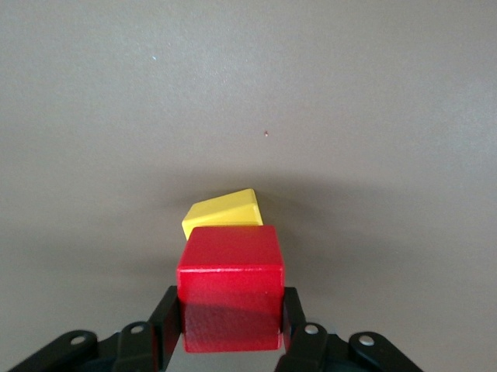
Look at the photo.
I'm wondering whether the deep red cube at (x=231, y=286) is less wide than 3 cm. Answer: No.
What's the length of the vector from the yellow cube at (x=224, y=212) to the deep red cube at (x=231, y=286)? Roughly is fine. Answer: 6 cm.
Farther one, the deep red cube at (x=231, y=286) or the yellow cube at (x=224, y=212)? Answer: The yellow cube.
